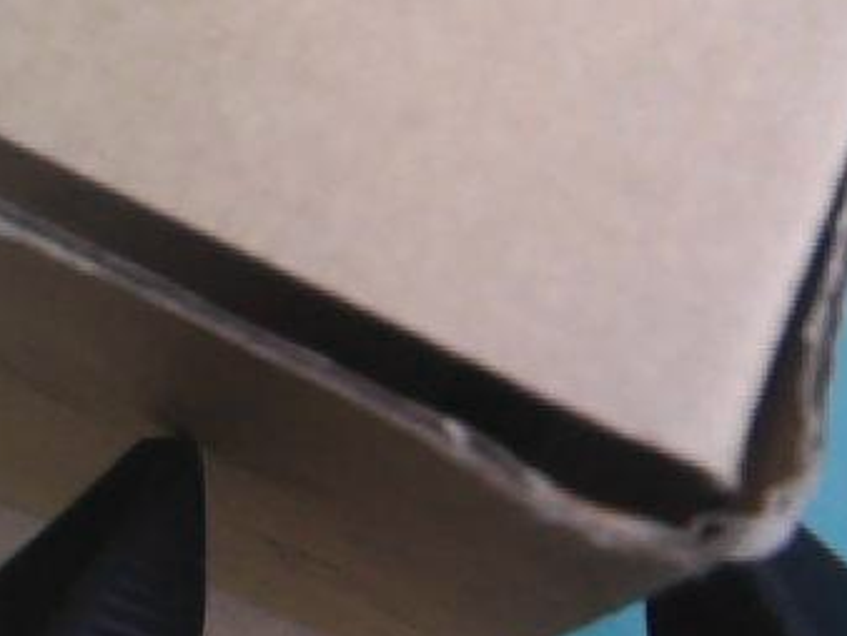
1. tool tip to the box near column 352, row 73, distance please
2.3in
